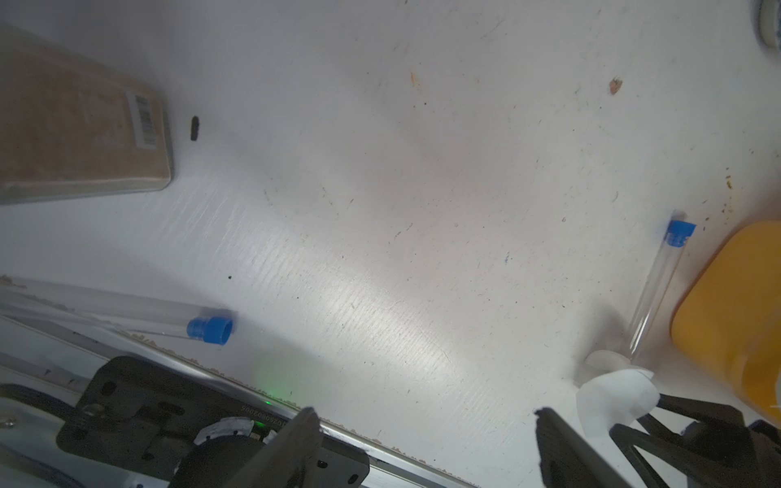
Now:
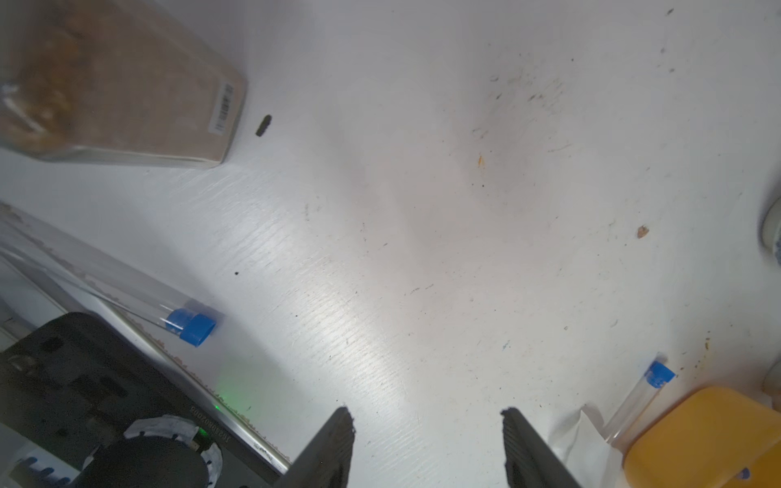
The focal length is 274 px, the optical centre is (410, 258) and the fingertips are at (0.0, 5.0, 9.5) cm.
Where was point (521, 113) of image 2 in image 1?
[437, 7]
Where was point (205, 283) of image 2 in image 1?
[208, 294]
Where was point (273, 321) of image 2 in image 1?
[280, 309]
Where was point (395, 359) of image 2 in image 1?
[404, 307]
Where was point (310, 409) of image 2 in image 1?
[344, 377]
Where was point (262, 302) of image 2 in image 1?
[263, 294]
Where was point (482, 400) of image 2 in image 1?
[502, 319]
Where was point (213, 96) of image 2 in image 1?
[126, 110]
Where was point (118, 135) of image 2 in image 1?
[41, 166]
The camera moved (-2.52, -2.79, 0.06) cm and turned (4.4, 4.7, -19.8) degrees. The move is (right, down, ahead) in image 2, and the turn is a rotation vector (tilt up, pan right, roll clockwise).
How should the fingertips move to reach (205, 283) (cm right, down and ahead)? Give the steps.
In image 1: (208, 294)
Lens distortion: small
Corrected for the turn = (208, 294) rotated by (-4.4, -4.7, 19.8) degrees = (167, 238)
Parallax in y = 238 - 283 = -45 px
Pixels from centre = 238 - 258 = -20 px
Depth = (focal length * move down - pixels from centre * move ahead) / parallax = (274 * (-2.79) - (-20) * 0.06) / (-45) = (-764.46 - (-1.2)) / (-45) = -763.26 / (-45) = 17.0 cm
Right of the camera = (x - centre x) * depth / focal length = (205 - 410) * 17.0 / 274 = -12.7 cm
Down from the camera = (y - centre y) * depth / focal length = (283 - 258) * 17.0 / 274 = 1.6 cm
From the fingertips = (right, down, depth) - fingertips = (-12.7, 1.6, 17.0) - (0.0, 5.0, 9.5) = (-12.7, -3.4, 7.5) cm
If I closed now, would that point be between the fingertips? no
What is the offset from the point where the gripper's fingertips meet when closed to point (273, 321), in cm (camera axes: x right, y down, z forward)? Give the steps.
In image 1: (280, 309)
Lens distortion: small
Corrected for the turn = (280, 309) rotated by (-4.4, -4.7, 19.8) degrees = (236, 279)
Parallax in y = 279 - 321 = -42 px
Pixels from centre = 279 - 258 = 21 px
Depth = (focal length * move down - pixels from centre * move ahead) / parallax = (274 * (-2.79) - 21 * 0.06) / (-42) = (-764.46 - 1.26) / (-42) = -765.72 / (-42) = 18.2 cm
Right of the camera ~ -9.2 cm
Down from the camera ~ 3.9 cm
From the fingertips = (right, down, depth) - fingertips = (-9.2, 3.9, 18.2) - (0.0, 5.0, 9.5) = (-9.2, -1.1, 8.7) cm
If I closed now, would that point be between the fingertips? no
